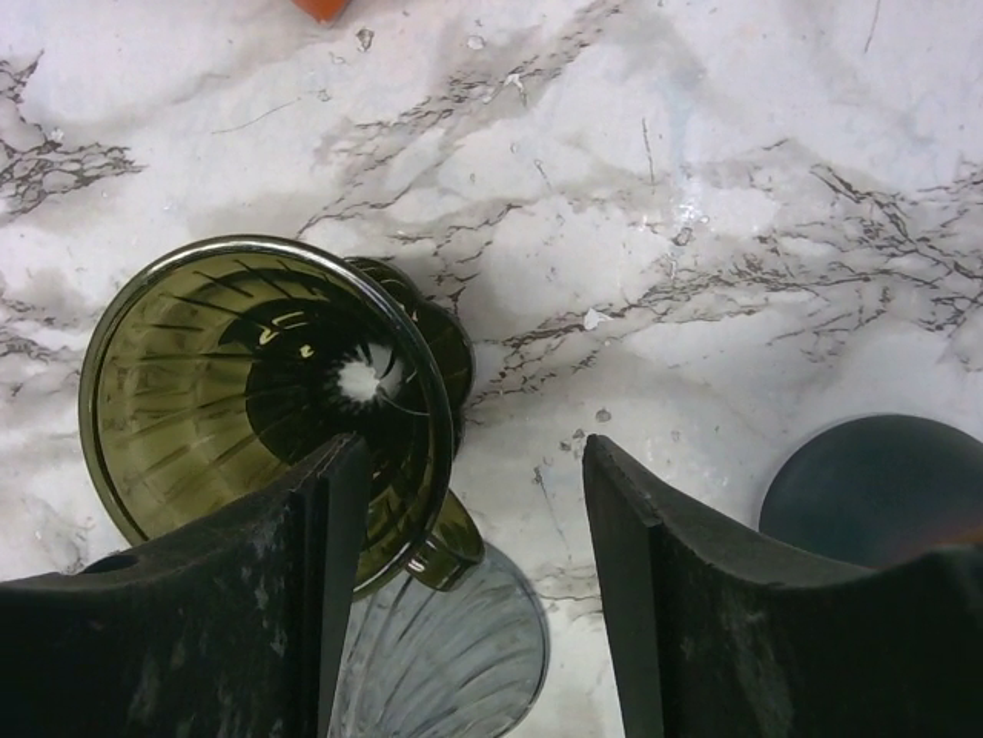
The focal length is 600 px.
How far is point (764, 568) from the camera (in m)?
0.07
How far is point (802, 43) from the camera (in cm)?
20.5
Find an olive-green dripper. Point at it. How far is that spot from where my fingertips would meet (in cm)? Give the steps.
Where the fingertips would meet: at (472, 452), depth ~ 14.9 cm
Olive-green dripper: at (223, 357), depth ~ 19.5 cm
Ahead = object depth - fingertip depth = 19.5 - 14.9 = 4.6 cm
Right of the fingertips ~ -8.3 cm
Down from the fingertips ~ -2.5 cm
Straight-line distance = sqrt(ahead**2 + right**2 + down**2) = sqrt(4.6**2 + (-8.3)**2 + (-2.5)**2) = 9.8 cm
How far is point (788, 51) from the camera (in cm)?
20.6
